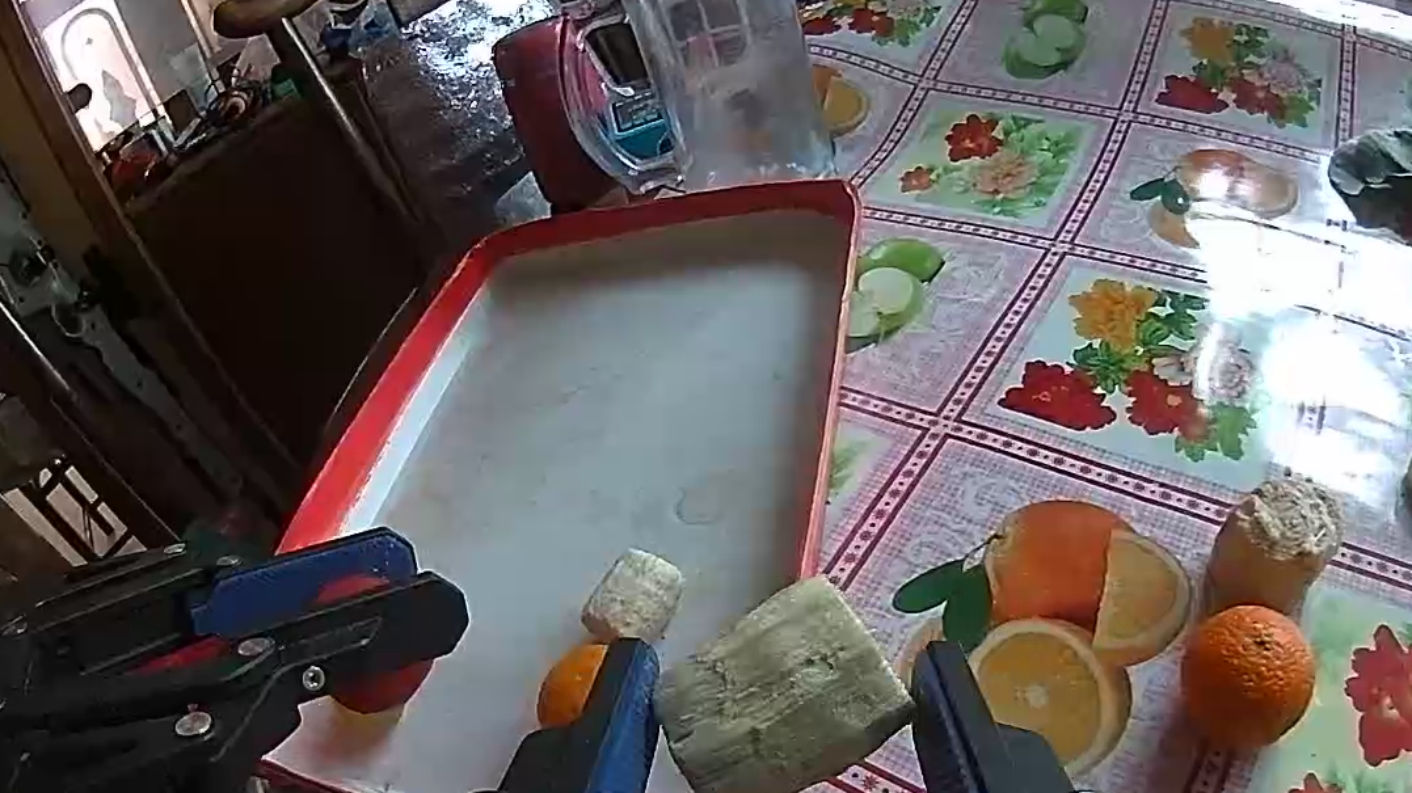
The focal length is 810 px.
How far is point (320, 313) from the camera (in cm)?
108.6
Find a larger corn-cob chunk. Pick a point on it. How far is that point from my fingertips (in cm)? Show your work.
Where the fingertips would meet: pixel (786, 675), depth ≈ 12.9 cm
Larger corn-cob chunk: pixel (779, 709), depth ≈ 10.9 cm
Ahead = object depth - fingertip depth = 10.9 - 12.9 = -2.0 cm
Right of the fingertips ≈ -0.1 cm
Down from the fingertips ≈ -0.1 cm
Total distance = √(ahead² + right² + down²) = √((-2.0)² + (-0.1)² + (-0.1)²) = 2.0 cm
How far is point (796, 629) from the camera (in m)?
0.113
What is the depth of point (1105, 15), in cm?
42.0
